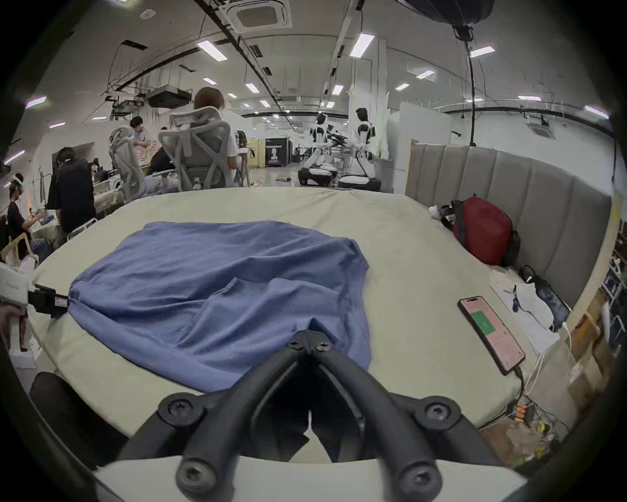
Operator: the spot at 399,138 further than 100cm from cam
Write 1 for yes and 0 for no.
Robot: 1
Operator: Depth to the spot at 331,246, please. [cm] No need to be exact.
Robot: 33cm
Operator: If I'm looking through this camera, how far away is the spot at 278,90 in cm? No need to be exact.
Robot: 550cm
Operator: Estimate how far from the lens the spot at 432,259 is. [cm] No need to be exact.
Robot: 39cm
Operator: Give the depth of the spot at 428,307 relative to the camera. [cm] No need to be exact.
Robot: 25cm
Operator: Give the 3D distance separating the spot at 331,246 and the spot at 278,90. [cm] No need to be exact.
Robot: 836cm
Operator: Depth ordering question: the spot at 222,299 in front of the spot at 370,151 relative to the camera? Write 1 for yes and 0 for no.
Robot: 1
